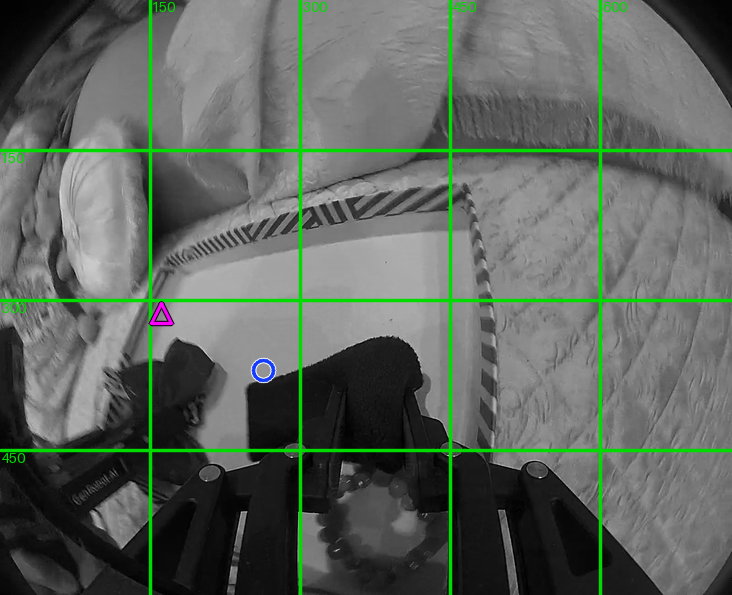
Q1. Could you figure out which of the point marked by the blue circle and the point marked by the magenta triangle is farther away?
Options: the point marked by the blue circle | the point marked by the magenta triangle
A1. the point marked by the magenta triangle

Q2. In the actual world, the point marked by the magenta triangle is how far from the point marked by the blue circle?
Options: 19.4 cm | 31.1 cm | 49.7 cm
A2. 19.4 cm

